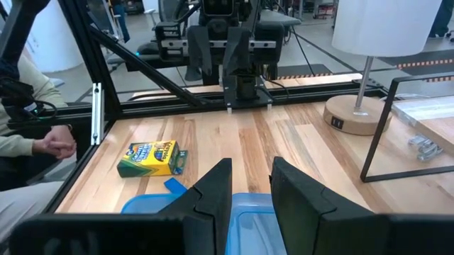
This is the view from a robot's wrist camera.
Keeping the gripper fixed, to line up with it the yellow-green crayon box located at (152, 159) would have to be pushed in this view to the right.
Best lateral move for the gripper to clear the small blue eraser: right.
